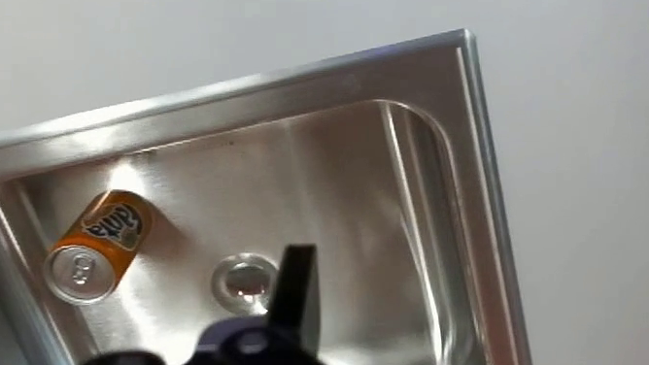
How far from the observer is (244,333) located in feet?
0.393

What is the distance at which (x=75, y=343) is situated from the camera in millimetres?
688

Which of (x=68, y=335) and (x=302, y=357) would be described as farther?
(x=68, y=335)

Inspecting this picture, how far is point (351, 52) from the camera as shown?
47.5cm

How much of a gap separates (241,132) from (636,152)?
32.2 centimetres

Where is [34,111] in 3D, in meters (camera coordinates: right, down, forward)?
(-0.199, -0.049, 0.506)

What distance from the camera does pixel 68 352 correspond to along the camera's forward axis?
2.256 ft

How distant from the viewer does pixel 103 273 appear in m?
0.564

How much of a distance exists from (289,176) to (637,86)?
0.986 feet

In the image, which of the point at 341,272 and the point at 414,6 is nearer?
the point at 414,6

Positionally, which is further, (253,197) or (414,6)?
(253,197)

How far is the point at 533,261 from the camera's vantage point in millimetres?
526

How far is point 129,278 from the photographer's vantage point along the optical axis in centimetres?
68.4

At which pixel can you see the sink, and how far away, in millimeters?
(291,93), 486 millimeters

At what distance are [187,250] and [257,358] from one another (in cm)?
57.8

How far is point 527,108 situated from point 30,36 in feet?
1.105

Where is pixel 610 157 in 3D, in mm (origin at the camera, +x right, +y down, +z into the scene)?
(203, -18, 491)

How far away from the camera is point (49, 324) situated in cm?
67.8

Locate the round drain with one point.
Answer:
(245,284)
